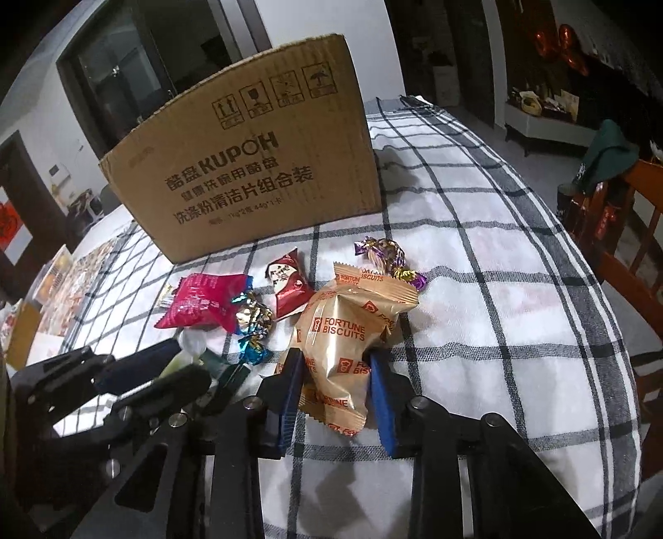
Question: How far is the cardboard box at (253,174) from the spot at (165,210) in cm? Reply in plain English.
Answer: The estimated distance from the spot at (165,210) to the cardboard box at (253,174) is 9.5 cm.

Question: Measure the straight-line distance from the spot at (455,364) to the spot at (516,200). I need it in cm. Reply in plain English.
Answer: The spot at (455,364) and the spot at (516,200) are 17.1 cm apart.

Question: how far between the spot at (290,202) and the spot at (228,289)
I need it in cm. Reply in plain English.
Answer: The spot at (290,202) and the spot at (228,289) are 8.5 cm apart.

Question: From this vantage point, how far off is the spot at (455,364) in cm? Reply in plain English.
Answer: In this image, the depth of the spot at (455,364) is roughly 12.1 cm.

